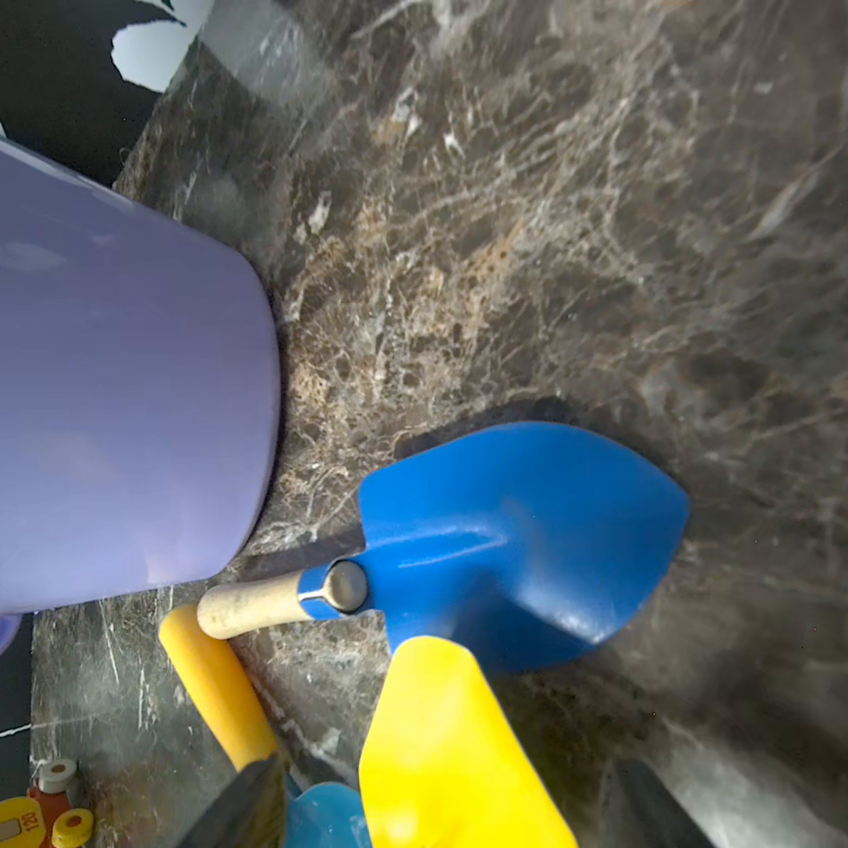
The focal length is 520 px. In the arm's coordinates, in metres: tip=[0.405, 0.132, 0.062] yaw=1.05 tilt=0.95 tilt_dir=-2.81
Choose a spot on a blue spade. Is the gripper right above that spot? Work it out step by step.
Blue spade: at (512, 536)
Spot straight below the gripper: (525, 743)
Offset right in the picture: about -0.012 m
Offset up in the picture: about 0.041 m
Picture right, in the arm's axes = (cos(yaw), sin(yaw)) = (cos(1.05), sin(1.05)) = (0.498, 0.867)
Picture up, in the arm's axes = (-sin(yaw), cos(yaw)) = (-0.867, 0.498)
Move = offset right * picture right + offset up * picture up = -0.012 * (0.498, 0.867) + 0.041 * (-0.867, 0.498) = (-0.042, 0.010) m
New position = tip + move = (0.405, 0.132) + (-0.042, 0.010) = (0.363, 0.142) m
Length of the move = sqrt((-0.042)^2 + 0.010^2) = 0.043 m
Lined up (within 0.02 m)? 0.043 >= 0.02, so no
